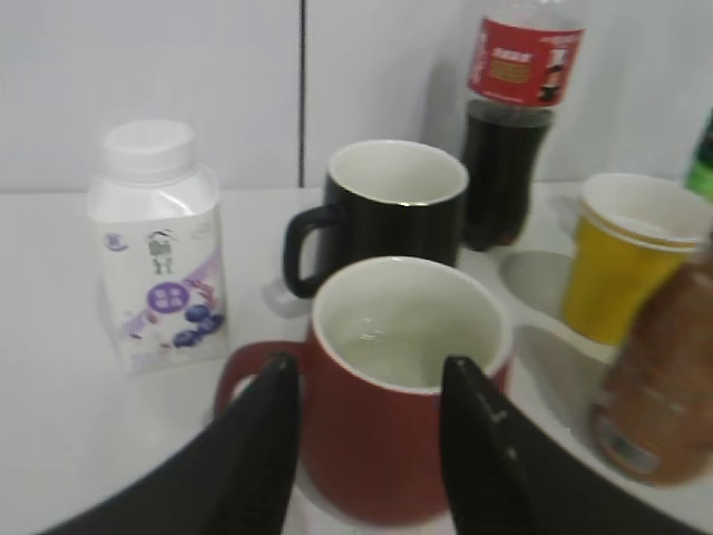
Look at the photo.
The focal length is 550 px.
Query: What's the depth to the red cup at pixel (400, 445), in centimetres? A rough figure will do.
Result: I'd say 18 cm.
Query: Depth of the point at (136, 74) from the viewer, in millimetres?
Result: It's about 398 mm away.
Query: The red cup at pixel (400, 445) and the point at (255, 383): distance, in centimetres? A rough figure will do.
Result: About 10 cm apart.
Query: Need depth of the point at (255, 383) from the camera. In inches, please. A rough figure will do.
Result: 4 in from the camera.
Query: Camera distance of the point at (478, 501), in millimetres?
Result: I'd say 89 mm.
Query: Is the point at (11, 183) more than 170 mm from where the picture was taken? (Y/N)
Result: Y
